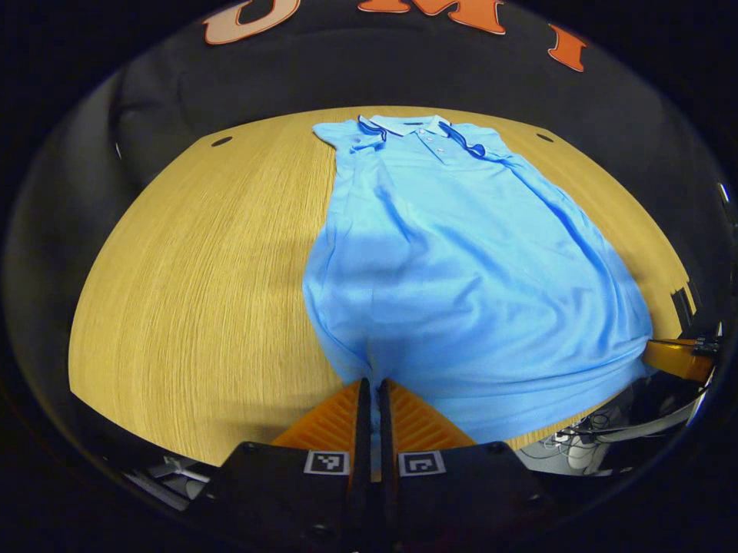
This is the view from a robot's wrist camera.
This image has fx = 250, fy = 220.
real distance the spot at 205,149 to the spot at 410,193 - 54.1 cm
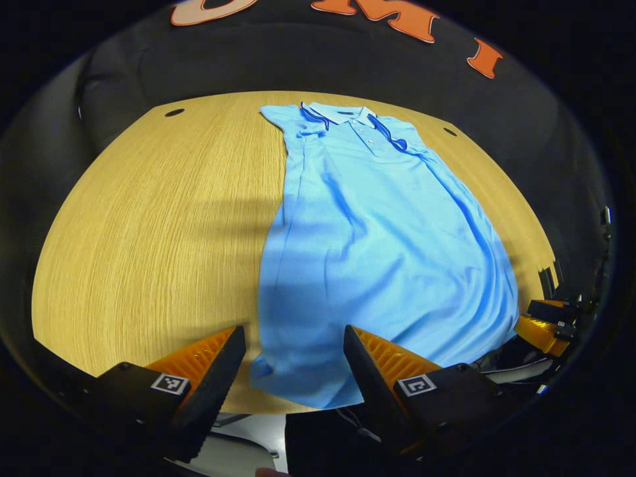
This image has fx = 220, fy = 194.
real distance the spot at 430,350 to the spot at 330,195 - 22.4 cm
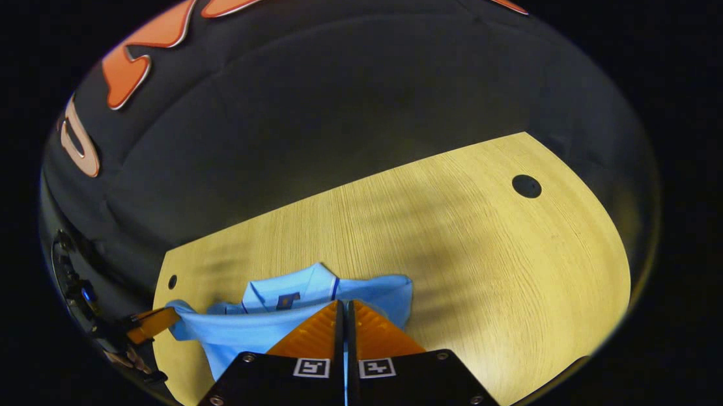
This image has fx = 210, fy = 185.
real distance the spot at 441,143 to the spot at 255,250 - 38.3 cm
